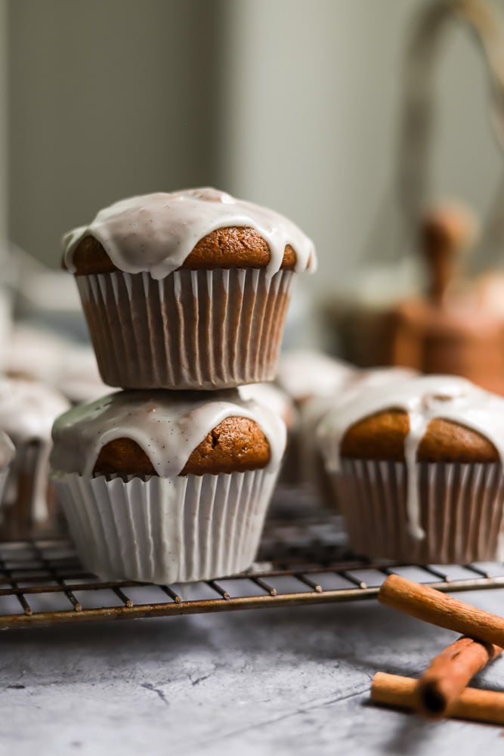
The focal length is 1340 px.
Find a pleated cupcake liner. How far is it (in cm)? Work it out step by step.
Pixel: (166, 524)
Opposite edges: (69, 525), (263, 522)
Apparent size = sqrt((263 - 69)^2 + (525 - 522)^2) = 194 px
Actual size: about 6.0 cm
Distance from the camera = focal length * actual size / apparent size = 1340 * 6.0 / 194 = 41.4 cm
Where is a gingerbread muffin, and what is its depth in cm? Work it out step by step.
Pixel: (186, 288)
Opposite edges: (81, 297), (313, 268)
Apparent size = sqrt((313 - 81)^2 + (297 - 268)^2) = 234 px
Actual size: about 7.1 cm
Distance from the camera = focal length * actual size / apparent size = 1340 * 7.1 / 234 = 40.7 cm
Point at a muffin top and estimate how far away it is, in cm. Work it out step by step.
Pixel: (187, 235)
Opposite edges: (65, 237), (307, 237)
Apparent size = 307 - 65 = 242 px
Actual size: about 7.3 cm
Distance from the camera = focal length * actual size / apparent size = 1340 * 7.3 / 242 = 40.4 cm
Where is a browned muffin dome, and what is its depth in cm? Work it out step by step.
Pixel: (198, 258)
Opposite edges: (62, 263), (293, 249)
Apparent size = sqrt((293 - 62)^2 + (263 - 249)^2) = 231 px
Actual size: about 7.0 cm
Distance from the camera = focal length * actual size / apparent size = 1340 * 7.0 / 231 = 40.6 cm
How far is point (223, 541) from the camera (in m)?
0.422
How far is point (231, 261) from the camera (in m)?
0.402
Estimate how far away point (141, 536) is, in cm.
41.2
